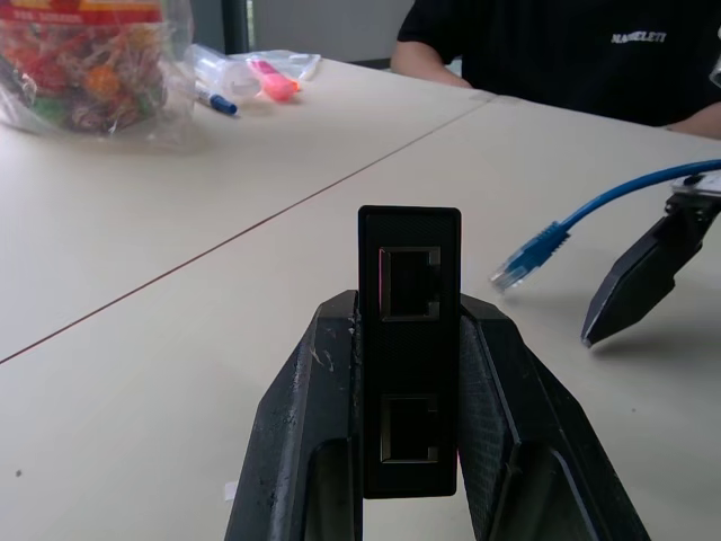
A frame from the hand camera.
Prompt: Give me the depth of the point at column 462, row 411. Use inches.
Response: 3.0 in

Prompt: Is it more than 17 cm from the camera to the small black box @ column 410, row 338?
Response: no

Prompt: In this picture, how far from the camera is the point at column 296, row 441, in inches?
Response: 2.3 in

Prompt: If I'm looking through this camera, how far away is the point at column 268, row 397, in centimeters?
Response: 6.6 cm

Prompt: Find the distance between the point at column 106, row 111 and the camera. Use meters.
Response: 0.364 m

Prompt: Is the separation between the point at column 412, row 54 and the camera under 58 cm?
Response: no

